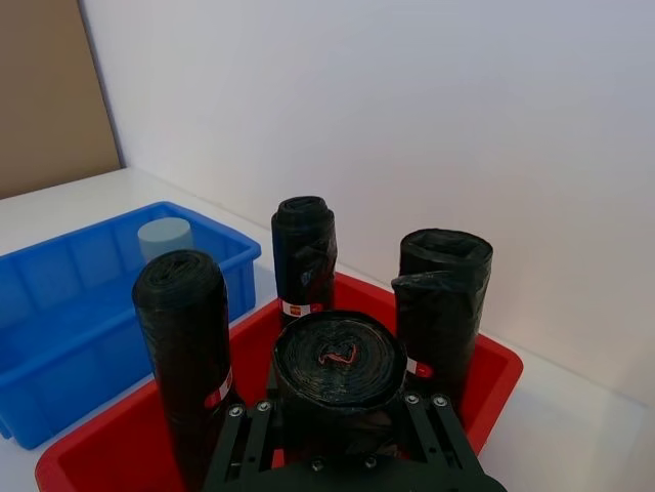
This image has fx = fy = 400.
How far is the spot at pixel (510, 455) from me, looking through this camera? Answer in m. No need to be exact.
About 0.29 metres from the camera.
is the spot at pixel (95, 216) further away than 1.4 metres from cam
No.
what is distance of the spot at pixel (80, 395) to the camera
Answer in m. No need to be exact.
The camera is 0.30 metres from the spot at pixel (80, 395).
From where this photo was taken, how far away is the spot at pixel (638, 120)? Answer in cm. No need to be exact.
Maybe 25 centimetres.
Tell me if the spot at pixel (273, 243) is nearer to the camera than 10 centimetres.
No.
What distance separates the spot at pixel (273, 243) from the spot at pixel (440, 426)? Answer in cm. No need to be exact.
~16 centimetres
